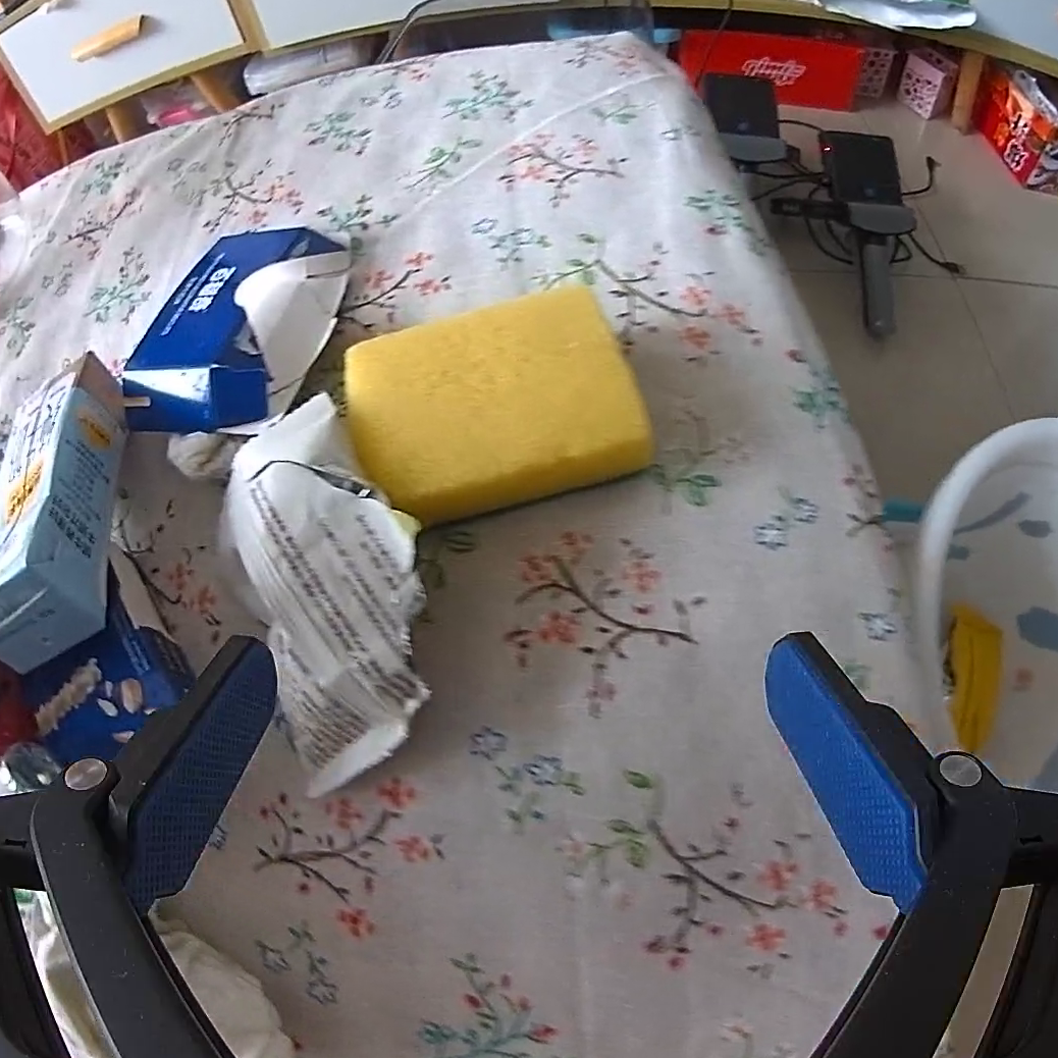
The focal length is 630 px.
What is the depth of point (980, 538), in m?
0.292
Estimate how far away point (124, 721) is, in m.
0.154
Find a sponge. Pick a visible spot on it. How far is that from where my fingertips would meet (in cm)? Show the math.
Where the fingertips would meet: pixel (527, 640), depth ~ 12.9 cm
Sponge: pixel (494, 403), depth ~ 18.2 cm
Forward = object depth - fingertip depth = 18.2 - 12.9 = 5.3 cm
Right of the fingertips ~ -0.9 cm
Down from the fingertips ~ -5.5 cm
Straight-line distance = sqrt(forward**2 + right**2 + down**2) = sqrt(5.3**2 + (-0.9)**2 + (-5.5)**2) = 7.7 cm
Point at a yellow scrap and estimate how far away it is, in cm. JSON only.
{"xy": [973, 678], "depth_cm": 28.8}
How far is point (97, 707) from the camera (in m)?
0.156
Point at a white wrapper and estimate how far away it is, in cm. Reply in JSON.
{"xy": [326, 566], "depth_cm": 16.2}
